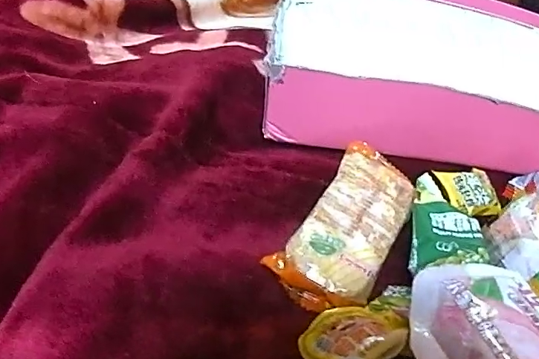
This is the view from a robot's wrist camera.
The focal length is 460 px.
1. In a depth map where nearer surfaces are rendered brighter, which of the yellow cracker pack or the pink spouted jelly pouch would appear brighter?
The pink spouted jelly pouch
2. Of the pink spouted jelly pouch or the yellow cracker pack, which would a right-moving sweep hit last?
The pink spouted jelly pouch
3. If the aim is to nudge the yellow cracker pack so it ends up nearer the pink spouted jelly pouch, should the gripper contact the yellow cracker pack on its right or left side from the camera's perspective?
Left
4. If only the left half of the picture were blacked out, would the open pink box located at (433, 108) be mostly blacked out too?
No
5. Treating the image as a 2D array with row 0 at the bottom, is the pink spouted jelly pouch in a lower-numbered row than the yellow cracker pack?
Yes
